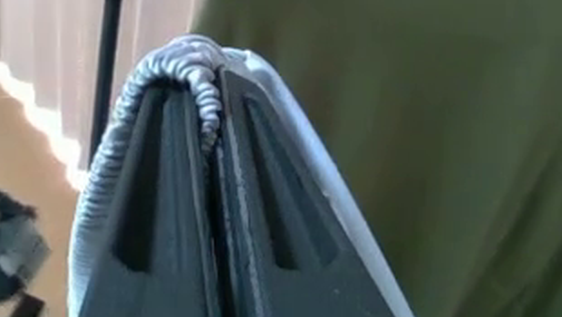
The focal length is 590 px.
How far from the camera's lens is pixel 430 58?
0.44 m

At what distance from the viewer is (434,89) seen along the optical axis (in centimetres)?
45.3

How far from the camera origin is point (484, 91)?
1.486 ft

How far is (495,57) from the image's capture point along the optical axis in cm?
44.1

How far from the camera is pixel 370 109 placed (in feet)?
1.51

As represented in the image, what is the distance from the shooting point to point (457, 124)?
0.47m

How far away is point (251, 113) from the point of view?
4.61 inches

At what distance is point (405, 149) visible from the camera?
480 millimetres
